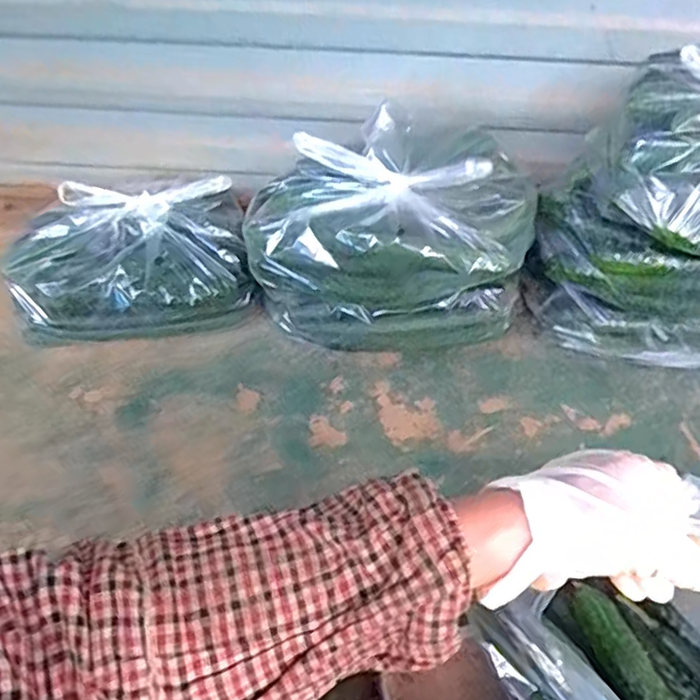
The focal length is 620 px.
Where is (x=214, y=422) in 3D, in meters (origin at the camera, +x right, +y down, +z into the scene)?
(-0.203, 0.108, 0.918)

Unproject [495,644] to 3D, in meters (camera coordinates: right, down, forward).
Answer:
(0.121, 0.245, 0.512)

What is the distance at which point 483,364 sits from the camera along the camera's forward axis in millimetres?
958

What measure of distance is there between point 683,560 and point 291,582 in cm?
17.9

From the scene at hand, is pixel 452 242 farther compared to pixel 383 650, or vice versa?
pixel 452 242

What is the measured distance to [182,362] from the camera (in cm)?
99.7

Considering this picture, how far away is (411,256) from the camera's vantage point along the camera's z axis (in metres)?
0.749

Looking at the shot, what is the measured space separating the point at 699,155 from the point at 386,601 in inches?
26.36

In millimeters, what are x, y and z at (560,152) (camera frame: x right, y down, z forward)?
(336, -314, 979)

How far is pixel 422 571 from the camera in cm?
24.1

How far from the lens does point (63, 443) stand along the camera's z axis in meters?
0.903

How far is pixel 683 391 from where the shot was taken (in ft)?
3.094

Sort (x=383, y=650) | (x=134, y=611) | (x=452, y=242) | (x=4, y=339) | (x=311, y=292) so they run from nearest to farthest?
1. (x=134, y=611)
2. (x=383, y=650)
3. (x=452, y=242)
4. (x=311, y=292)
5. (x=4, y=339)

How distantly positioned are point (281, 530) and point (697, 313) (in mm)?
752

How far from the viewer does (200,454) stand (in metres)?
0.889

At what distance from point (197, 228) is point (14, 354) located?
0.356 meters

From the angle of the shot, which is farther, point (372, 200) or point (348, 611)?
point (372, 200)

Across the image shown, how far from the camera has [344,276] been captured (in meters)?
0.812

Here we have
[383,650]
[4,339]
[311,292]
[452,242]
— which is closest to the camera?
[383,650]

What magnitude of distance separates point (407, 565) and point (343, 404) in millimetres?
687

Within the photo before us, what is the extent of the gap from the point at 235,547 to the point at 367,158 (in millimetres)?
672

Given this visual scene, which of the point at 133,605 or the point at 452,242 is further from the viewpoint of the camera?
the point at 452,242

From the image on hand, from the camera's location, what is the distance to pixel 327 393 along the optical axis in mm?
938
